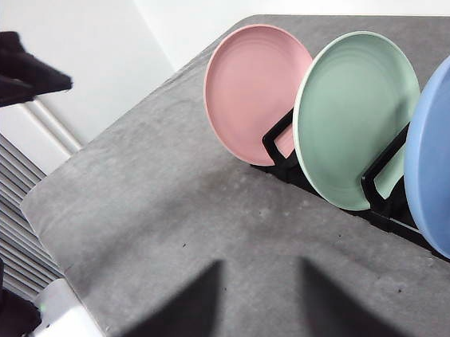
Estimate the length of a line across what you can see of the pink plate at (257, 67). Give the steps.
True size ≈ 18.8 cm
Opposite edges: (227, 148), (273, 26)
Size in pixels = √((273 − 227)² + (148 − 26)²) = 130 px
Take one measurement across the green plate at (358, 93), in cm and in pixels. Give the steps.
True size ≈ 18.9 cm
Opposite edges: (315, 188), (385, 37)
Size in pixels = √((385 − 315)² + (188 − 37)²) = 166 px
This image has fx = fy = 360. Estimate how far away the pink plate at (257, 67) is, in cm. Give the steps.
Depth = focal length × true size ÷ size in pixels = 360 × 18.8 ÷ 130 = 52.1 cm
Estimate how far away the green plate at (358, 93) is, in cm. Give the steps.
Depth = focal length × true size ÷ size in pixels = 360 × 18.9 ÷ 166 = 41.0 cm
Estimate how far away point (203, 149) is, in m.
0.68
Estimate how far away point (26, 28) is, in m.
1.28
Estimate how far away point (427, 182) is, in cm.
32.8
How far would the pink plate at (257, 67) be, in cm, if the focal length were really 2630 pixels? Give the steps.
Depth = focal length × true size ÷ size in pixels = 2630 × 18.8 ÷ 130 = 380.3 cm
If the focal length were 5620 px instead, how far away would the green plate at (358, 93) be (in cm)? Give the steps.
Depth = focal length × true size ÷ size in pixels = 5620 × 18.9 ÷ 166 = 639.9 cm
